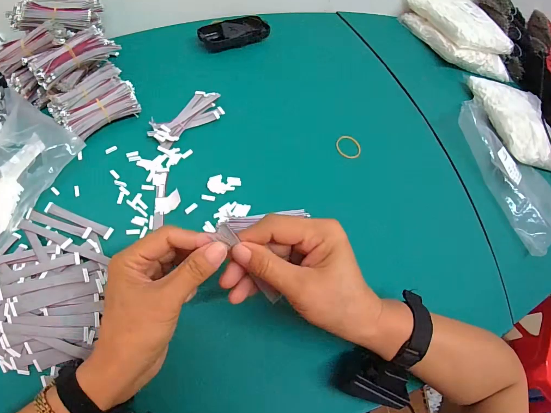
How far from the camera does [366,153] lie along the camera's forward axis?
41.6 centimetres

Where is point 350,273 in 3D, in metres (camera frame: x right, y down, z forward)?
(0.054, 0.045, 0.231)

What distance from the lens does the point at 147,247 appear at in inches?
8.71

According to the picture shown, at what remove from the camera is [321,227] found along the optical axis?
233 mm

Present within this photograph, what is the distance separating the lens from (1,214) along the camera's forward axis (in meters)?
0.285

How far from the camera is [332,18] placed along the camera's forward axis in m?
0.583

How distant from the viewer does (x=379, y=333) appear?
9.32 inches

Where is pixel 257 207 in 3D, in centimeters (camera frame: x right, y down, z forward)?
(-1.8, 0.1, 34.8)

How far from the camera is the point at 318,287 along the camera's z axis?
22.6cm

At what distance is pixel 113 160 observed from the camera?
0.349 metres

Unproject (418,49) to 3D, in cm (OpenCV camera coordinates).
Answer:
(31.4, -31.3, 58.5)

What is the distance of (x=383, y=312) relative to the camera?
0.794 feet
